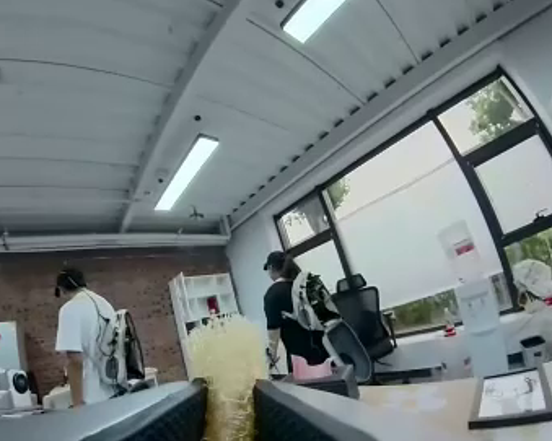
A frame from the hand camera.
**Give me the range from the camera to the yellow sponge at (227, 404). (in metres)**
0.086 metres

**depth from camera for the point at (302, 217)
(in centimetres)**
407.4 centimetres

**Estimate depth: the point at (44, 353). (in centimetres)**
193.8 centimetres

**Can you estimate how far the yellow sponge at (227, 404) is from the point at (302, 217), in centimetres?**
401.5 centimetres

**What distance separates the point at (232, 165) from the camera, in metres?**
3.266 metres

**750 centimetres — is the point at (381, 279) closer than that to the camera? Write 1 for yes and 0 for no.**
1

